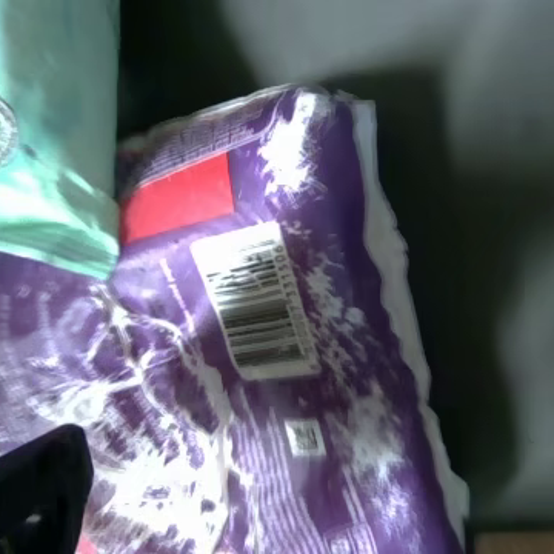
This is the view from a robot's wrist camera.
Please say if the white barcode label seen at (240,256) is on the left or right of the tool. Left
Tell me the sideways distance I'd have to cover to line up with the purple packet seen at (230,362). 2.2 centimetres to the left
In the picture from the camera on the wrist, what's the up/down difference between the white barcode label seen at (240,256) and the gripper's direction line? 3.0 centimetres up
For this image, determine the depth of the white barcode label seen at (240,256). 10.6 centimetres
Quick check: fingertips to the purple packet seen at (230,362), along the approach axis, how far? 2.4 centimetres
